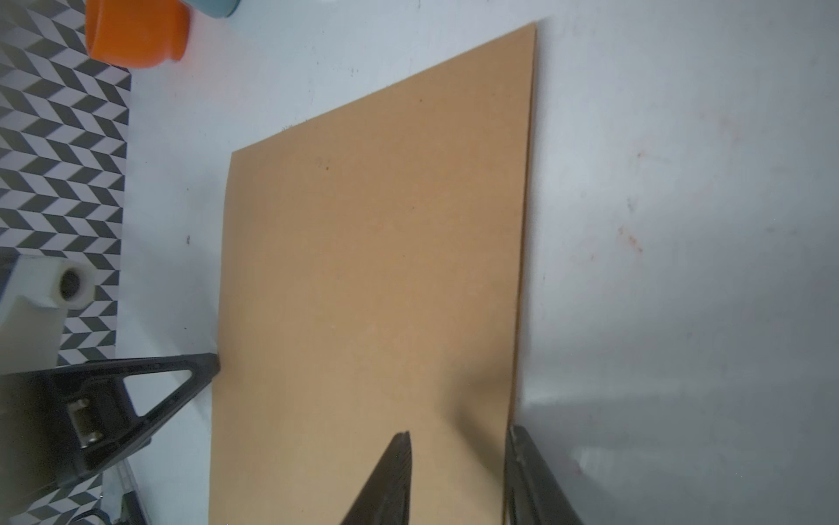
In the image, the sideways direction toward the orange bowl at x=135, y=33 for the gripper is left.
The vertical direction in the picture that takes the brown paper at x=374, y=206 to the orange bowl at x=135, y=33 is up.
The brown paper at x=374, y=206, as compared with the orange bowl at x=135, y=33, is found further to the right in the image.
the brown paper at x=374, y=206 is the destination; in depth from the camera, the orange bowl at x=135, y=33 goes closer
